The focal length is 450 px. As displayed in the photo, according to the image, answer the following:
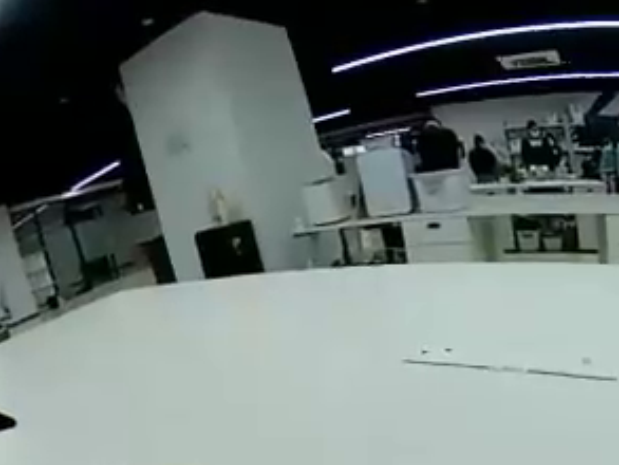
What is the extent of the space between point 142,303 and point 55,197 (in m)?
4.731

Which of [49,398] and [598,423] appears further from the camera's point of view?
[49,398]

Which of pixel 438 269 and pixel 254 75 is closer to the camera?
pixel 438 269

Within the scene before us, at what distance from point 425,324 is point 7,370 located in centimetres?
103.3

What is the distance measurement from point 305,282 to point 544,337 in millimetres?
753

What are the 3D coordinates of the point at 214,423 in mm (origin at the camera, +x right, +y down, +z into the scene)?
(-111, 226, 485)

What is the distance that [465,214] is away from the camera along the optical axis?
7.448ft

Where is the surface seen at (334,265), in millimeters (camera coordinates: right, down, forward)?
(178, 228, 3157)

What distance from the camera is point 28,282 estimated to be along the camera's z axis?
16.750 ft

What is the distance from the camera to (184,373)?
68.2 cm

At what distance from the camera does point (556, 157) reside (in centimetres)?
507.0

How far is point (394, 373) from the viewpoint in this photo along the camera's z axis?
0.544 metres

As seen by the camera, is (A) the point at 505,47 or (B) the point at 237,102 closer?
(B) the point at 237,102

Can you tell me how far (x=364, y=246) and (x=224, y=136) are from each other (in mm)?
1340

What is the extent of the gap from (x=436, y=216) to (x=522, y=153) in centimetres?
366.4

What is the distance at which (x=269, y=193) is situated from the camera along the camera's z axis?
9.967ft

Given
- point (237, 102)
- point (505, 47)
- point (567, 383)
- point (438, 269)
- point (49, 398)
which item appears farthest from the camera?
point (505, 47)

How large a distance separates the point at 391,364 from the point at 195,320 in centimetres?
61.2

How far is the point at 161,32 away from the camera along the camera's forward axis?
3.190 meters

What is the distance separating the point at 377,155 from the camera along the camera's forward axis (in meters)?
2.554

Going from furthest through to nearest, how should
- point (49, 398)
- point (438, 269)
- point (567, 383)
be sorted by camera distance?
point (438, 269)
point (49, 398)
point (567, 383)

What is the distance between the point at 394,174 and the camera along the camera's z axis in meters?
2.517

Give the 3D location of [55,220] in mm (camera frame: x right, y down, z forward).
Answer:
(-3275, -320, 5243)
